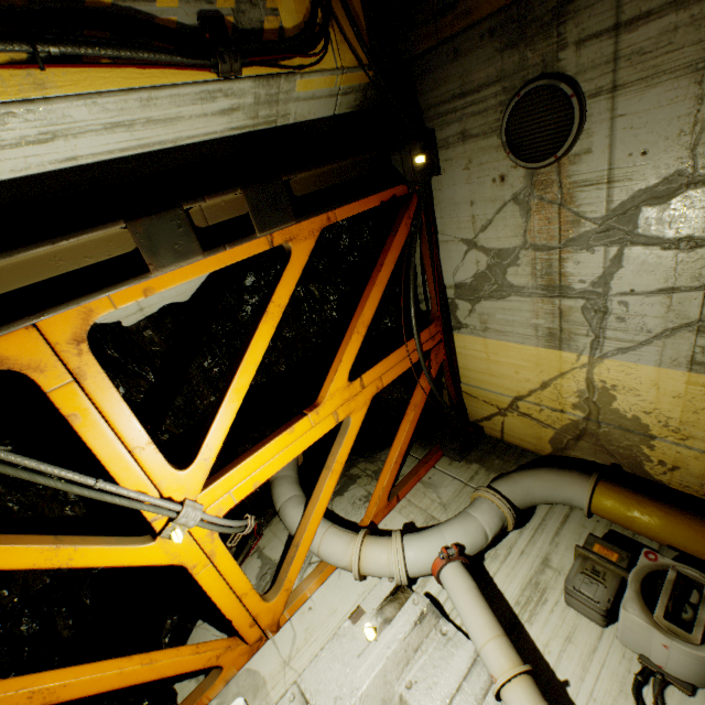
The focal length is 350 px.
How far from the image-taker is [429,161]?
4.65 metres

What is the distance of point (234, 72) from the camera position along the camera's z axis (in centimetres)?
305

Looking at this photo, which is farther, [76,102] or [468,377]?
[468,377]

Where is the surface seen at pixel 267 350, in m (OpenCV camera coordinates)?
(-1.37, -0.03, 5.64)

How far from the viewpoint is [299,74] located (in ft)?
11.3

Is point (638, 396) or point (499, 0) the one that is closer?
point (499, 0)

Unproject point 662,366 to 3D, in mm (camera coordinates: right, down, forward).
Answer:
(3503, 156, 3982)

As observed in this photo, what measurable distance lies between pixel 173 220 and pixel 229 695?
212 inches

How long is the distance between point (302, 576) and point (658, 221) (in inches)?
244

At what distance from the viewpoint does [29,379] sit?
4.03m

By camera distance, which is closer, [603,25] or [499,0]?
[603,25]

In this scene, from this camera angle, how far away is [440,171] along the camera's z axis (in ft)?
15.6

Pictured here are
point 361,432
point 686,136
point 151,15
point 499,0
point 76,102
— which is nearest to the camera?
point 76,102

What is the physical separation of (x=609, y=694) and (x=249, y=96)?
6.67 metres

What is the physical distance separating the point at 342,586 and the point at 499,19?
276 inches

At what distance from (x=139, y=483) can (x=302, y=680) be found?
2.80 meters

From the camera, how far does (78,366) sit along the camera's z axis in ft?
9.17

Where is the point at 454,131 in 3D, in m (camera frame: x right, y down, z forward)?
(1.27, -2.75, 4.39)

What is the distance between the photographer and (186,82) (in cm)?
289

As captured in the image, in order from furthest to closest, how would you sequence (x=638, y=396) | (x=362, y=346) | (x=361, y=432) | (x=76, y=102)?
(x=361, y=432) → (x=362, y=346) → (x=638, y=396) → (x=76, y=102)

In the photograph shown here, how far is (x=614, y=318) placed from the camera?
13.5 ft

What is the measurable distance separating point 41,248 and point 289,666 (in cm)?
514

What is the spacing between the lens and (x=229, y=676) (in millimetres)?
4324
